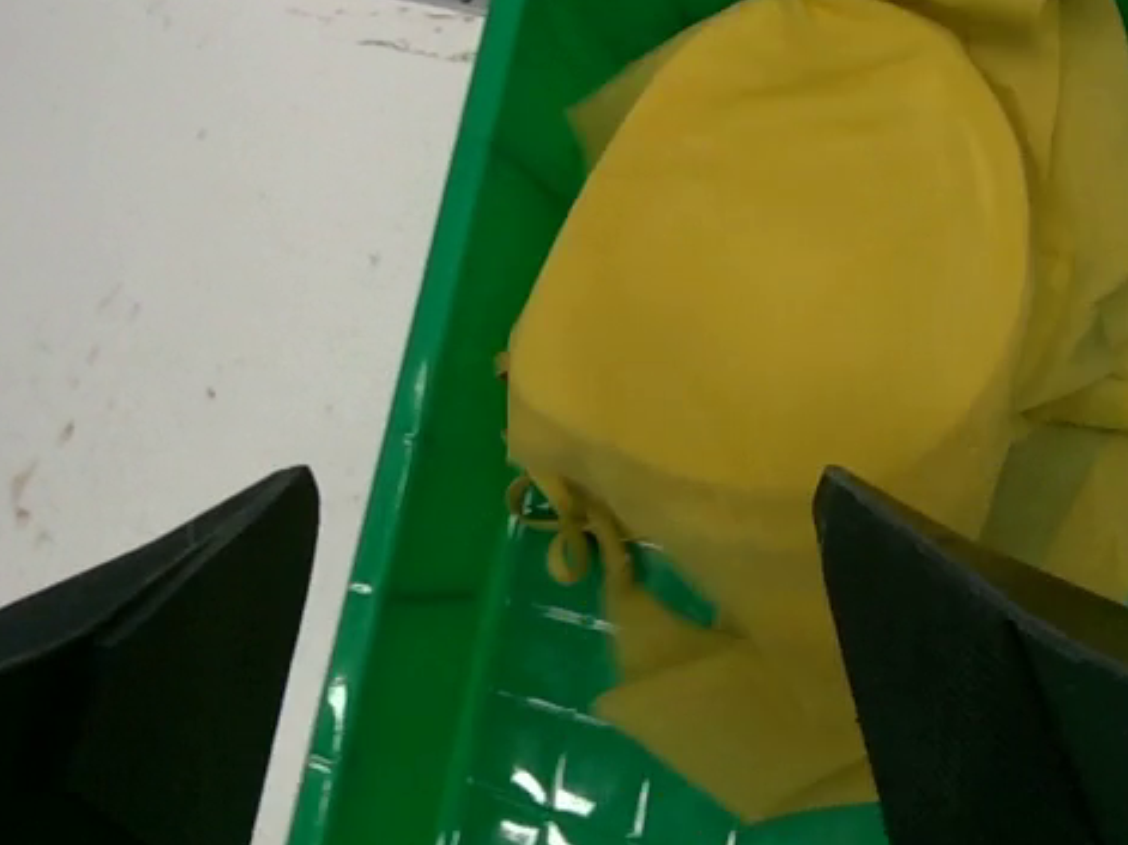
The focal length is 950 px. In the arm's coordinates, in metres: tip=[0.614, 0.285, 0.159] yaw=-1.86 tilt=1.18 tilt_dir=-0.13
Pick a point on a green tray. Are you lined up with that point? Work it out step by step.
Green tray: pixel (465, 786)
Where the gripper would land if lowered straight down: (697, 518)
Offset right in the image ≈ -0.080 m
Offset up in the image ≈ -0.073 m
Image right, in the arm's axes = (cos(yaw), sin(yaw)) = (cos(-1.86), sin(-1.86)) = (-0.285, -0.958)
Image up, in the arm's axes = (-sin(yaw), cos(yaw)) = (0.958, -0.285)
Move = offset right · image right + offset up · image up = -0.080 · (-0.285, -0.958) + (-0.073) · (0.958, -0.285) = (-0.047, 0.097) m
Goal = tip + move = (0.614, 0.285) + (-0.047, 0.097) = (0.567, 0.382) m
Distance to move = √((-0.047)² + 0.097²) = 0.108 m
Lined up (within 0.02 m)? 0.108 ≥ 0.02, so no
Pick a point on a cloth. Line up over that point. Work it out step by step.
Cloth: pixel (875, 211)
Where the gripper would land if lowered straight down: (697, 518)
Offset right in the image ≈ 0.050 m
Offset up in the image ≈ 0.071 m
Image right, in the arm's axes = (cos(yaw), sin(yaw)) = (cos(-1.86), sin(-1.86)) = (-0.285, -0.958)
Image up, in the arm's axes = (-sin(yaw), cos(yaw)) = (0.958, -0.285)
Move = offset right · image right + offset up · image up = 0.050 · (-0.285, -0.958) + 0.071 · (0.958, -0.285) = (0.054, -0.068) m
Goal = tip + move = (0.614, 0.285) + (0.054, -0.068) = (0.668, 0.217) m
Distance to move = √(0.054² + (-0.068)²) = 0.087 m
Lined up already (within 0.02 m)? 0.087 ≥ 0.02, so no
